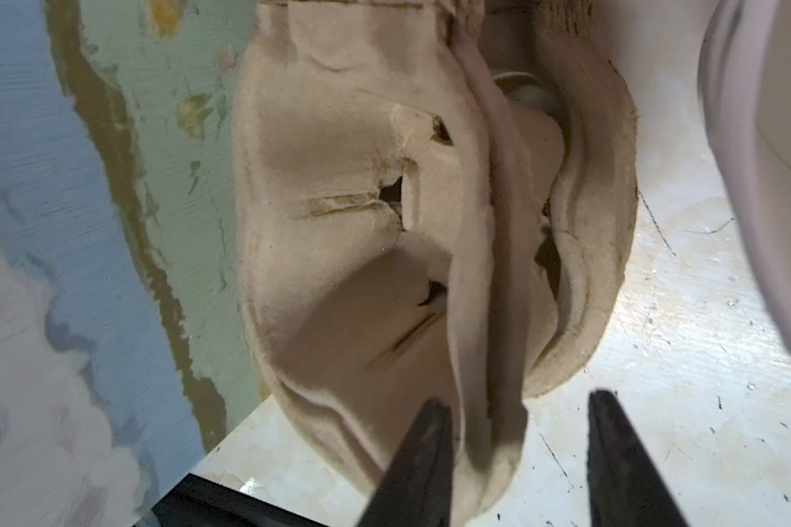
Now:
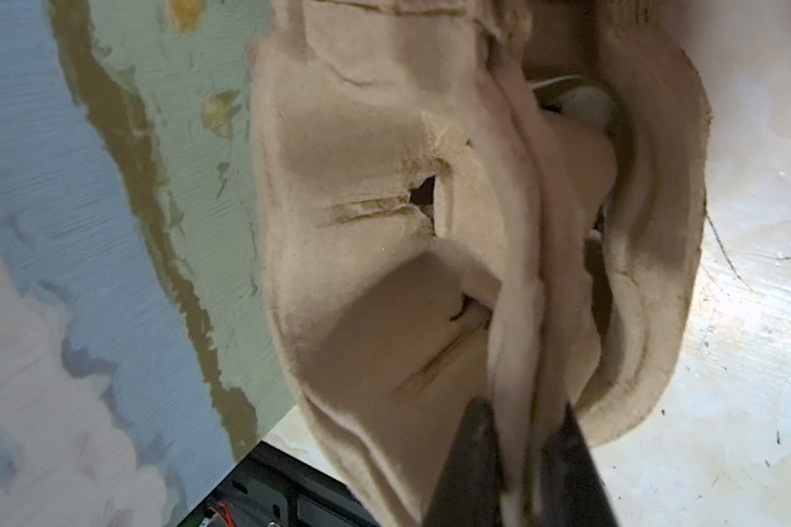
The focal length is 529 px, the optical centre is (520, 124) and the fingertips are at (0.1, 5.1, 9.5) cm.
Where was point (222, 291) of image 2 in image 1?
[194, 283]
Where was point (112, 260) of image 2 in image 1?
[92, 243]
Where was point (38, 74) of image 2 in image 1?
[33, 64]
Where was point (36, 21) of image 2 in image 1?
[33, 17]
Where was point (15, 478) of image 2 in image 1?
out of view
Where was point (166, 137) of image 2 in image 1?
[144, 132]
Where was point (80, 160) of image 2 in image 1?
[67, 146]
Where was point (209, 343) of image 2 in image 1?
[181, 332]
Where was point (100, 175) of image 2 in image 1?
[84, 161]
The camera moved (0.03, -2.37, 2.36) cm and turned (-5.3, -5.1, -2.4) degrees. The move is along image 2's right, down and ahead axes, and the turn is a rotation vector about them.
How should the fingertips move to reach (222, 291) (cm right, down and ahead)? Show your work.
Same point in image 1: (194, 283)
Lens distortion: small
Corrected for the turn = (194, 283) rotated by (5.3, 5.1, 2.4) degrees = (257, 213)
Parallax in y = 213 - 291 = -78 px
Pixels from centre = 213 - 124 = 89 px
Depth = (focal length × move down - pixels from centre × move ahead) / parallax = (529 × (-2.37) - 89 × 2.36) / (-78) = (-1253.73 - 210.04) / (-78) = -1463.77 / (-78) = 18.8 cm
Right of the camera ≈ -10.6 cm
Down from the camera ≈ 5.5 cm
Offset = (right, down, depth) - fingertips = (-10.6, 5.5, 18.8) - (0.1, 5.1, 9.5) = (-10.7, 0.4, 9.3) cm
Would closing now pinch that exact spot? no
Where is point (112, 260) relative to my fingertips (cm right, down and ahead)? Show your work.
Same point in image 1: (92, 243)
Lens distortion: small
Corrected for the turn = (92, 243) rotated by (5.3, 5.1, 2.4) degrees = (167, 171)
Parallax in y = 171 - 260 = -89 px
Pixels from centre = 171 - 124 = 47 px
Depth = (focal length × move down - pixels from centre × move ahead) / parallax = (529 × (-2.37) - 47 × 2.36) / (-89) = (-1253.73 - 110.92) / (-89) = -1364.65 / (-89) = 15.3 cm
Right of the camera ≈ -11.8 cm
Down from the camera ≈ 3.7 cm
Offset = (right, down, depth) - fingertips = (-11.8, 3.7, 15.3) - (0.1, 5.1, 9.5) = (-11.9, -1.4, 5.8) cm
Would closing now pinch that exact spot? no
